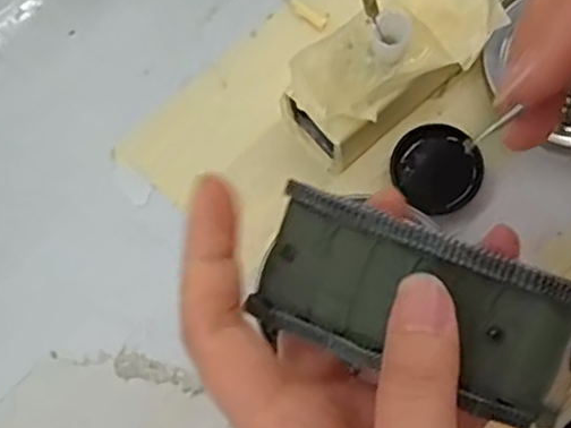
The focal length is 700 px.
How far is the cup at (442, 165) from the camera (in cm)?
28.0
